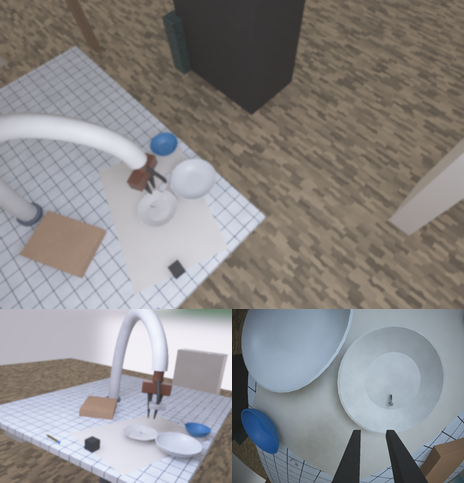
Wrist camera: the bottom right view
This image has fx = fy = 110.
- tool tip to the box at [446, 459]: 26.0 cm
